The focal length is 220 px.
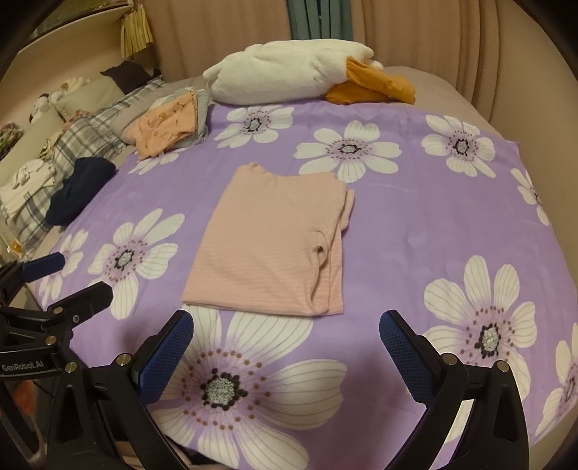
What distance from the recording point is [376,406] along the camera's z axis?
17.2 centimetres

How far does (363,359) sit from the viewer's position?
0.21 meters

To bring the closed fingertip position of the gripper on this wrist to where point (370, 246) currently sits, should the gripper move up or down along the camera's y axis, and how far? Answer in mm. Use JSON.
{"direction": "up", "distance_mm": 41}

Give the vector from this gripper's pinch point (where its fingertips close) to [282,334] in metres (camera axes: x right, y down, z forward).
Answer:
(-0.008, 0.059, 0.108)

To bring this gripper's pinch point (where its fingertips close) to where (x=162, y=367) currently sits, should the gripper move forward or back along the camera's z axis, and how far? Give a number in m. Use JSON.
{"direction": "back", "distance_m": 0.055}

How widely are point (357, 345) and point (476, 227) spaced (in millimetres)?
298

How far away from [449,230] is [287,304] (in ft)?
0.93

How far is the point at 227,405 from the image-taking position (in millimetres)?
190

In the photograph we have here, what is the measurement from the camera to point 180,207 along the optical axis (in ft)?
1.34

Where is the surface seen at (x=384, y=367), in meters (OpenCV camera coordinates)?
(0.101, 0.126, 0.197)

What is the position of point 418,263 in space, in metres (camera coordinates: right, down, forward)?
(0.177, 0.019, 0.267)

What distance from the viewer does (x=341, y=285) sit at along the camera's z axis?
253mm

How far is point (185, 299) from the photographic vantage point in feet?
0.86

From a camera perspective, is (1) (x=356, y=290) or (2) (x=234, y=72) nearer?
(1) (x=356, y=290)

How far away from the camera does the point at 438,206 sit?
1.068 ft

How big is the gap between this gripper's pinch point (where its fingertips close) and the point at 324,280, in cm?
12.9

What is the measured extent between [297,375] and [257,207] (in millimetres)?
234

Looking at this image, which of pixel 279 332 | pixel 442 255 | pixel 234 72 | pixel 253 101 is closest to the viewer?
pixel 279 332

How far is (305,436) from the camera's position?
0.535 ft

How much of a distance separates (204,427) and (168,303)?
173 mm

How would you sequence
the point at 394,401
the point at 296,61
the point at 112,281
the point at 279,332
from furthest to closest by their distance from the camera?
the point at 296,61
the point at 112,281
the point at 279,332
the point at 394,401

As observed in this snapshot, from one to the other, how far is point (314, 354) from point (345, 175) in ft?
1.06

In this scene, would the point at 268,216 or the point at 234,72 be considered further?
the point at 234,72

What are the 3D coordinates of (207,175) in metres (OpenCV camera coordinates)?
(-0.186, -0.168, 0.466)

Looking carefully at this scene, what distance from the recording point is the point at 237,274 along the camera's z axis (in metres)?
0.26

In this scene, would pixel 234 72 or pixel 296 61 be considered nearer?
pixel 296 61

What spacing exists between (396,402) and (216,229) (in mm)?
306
